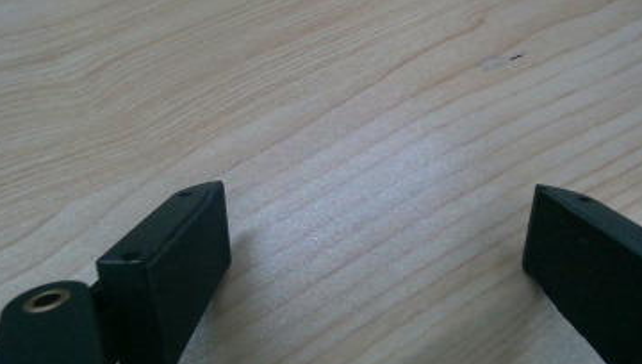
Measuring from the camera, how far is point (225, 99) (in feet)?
0.432

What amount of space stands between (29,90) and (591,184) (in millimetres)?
185

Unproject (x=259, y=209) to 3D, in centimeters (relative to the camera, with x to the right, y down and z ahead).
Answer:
(-1.8, 0.8, 11.3)

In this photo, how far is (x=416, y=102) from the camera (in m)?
0.129

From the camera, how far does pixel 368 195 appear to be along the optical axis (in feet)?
0.372

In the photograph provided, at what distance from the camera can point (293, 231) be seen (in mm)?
109

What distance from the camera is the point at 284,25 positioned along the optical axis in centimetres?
14.7

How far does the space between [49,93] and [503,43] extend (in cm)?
16.1

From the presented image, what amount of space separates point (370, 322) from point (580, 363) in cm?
5.1

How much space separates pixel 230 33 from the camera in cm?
14.6

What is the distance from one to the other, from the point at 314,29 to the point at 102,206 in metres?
0.094

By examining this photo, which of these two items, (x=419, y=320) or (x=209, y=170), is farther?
(x=209, y=170)

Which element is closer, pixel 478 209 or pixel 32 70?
pixel 478 209

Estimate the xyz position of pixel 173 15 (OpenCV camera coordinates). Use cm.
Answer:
(-5.7, -6.4, 15.2)

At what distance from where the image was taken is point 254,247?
107 millimetres

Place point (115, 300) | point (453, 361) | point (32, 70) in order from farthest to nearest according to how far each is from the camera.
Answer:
point (32, 70)
point (453, 361)
point (115, 300)

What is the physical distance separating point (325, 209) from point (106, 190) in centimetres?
6.5

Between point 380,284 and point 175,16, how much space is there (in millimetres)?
126

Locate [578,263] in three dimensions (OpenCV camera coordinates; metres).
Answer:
(0.047, 0.015, 0.067)

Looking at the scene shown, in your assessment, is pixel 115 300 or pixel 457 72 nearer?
pixel 115 300

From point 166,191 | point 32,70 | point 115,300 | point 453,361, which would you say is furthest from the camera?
point 32,70

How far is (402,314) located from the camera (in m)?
0.097

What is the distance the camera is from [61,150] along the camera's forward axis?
12.4 centimetres
